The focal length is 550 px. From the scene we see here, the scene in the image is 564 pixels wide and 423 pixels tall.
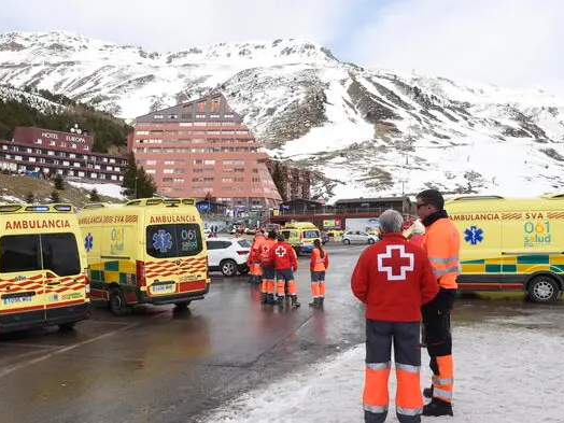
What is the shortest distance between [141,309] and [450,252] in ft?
31.7

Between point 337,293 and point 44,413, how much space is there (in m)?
11.1

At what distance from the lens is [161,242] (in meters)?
12.2

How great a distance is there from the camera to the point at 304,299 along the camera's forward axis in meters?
14.9

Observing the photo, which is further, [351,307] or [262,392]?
[351,307]

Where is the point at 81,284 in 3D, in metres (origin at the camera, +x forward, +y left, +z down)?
(10.23, 3.77, 1.37)

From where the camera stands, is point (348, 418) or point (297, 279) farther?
point (297, 279)

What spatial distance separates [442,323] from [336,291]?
37.5 ft

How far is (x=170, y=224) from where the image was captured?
12473mm

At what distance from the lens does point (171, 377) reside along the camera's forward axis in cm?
728

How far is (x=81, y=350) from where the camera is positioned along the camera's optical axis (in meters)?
9.00

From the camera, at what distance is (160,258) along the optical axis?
39.8ft

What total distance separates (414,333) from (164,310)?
951 cm

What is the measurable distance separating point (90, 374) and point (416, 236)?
505cm

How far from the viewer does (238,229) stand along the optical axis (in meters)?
71.3

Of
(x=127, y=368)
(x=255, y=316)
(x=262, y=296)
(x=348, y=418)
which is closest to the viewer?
(x=348, y=418)

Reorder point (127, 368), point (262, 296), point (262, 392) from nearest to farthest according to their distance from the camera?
point (262, 392)
point (127, 368)
point (262, 296)

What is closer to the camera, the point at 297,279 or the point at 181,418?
the point at 181,418

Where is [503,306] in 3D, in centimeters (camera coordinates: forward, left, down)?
(1334, -520, 223)

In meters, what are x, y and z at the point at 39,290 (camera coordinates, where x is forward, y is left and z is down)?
(9.68, 4.32, 1.40)

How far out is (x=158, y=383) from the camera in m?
6.97

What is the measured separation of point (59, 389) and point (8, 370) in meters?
1.44

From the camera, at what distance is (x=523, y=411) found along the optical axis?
535 centimetres
